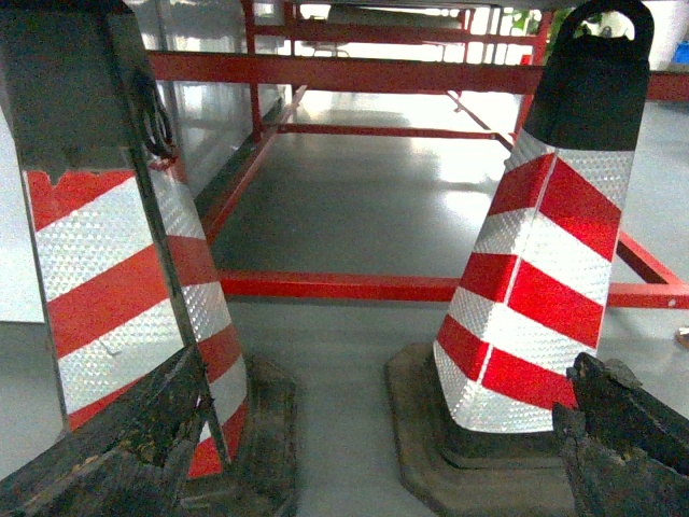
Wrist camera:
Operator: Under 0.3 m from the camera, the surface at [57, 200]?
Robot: No.
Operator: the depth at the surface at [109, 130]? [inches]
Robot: 14.6 in.
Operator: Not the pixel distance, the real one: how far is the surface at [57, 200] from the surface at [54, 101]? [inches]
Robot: 3.3 in.
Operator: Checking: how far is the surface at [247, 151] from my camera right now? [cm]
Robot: 179.4 cm.
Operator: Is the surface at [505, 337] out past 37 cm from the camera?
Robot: Yes.
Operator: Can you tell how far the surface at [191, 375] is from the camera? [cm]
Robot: 10.4 cm.
